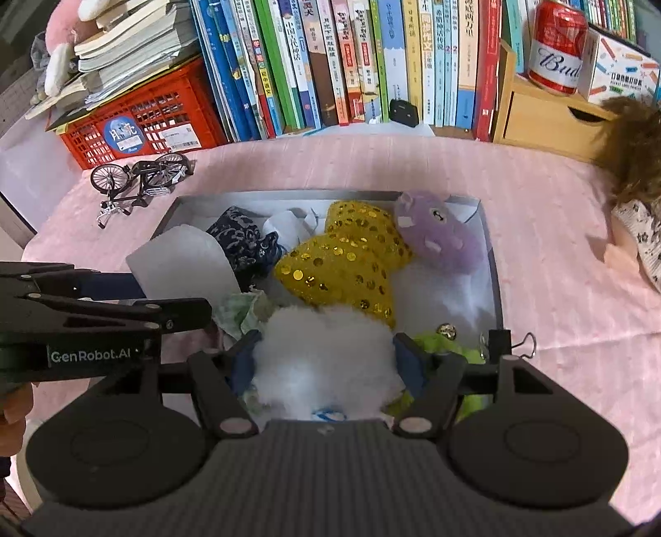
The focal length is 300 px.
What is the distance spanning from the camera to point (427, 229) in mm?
196

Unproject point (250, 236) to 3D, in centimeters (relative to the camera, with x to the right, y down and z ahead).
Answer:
(-6.2, -2.2, 24.6)

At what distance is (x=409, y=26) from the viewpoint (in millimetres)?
274

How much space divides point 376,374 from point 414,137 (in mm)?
317

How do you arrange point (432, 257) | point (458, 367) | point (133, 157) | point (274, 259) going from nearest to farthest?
1. point (458, 367)
2. point (432, 257)
3. point (274, 259)
4. point (133, 157)

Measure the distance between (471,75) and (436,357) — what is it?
0.358m

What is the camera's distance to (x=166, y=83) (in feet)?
1.006

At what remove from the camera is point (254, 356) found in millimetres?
120

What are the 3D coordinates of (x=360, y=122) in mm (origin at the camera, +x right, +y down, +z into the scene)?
(47, -194, 394)

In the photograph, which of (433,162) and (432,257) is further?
(433,162)

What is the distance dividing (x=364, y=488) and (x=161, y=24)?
415 mm

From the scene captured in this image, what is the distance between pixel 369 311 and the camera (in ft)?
0.582

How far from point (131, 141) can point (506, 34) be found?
56.3 cm

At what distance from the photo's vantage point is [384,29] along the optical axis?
282 mm

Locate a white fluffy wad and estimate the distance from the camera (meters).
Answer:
(326,355), 0.121 meters

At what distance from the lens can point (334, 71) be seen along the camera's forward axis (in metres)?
0.328

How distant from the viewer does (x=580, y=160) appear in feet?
0.939

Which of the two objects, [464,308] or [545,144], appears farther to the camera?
[545,144]
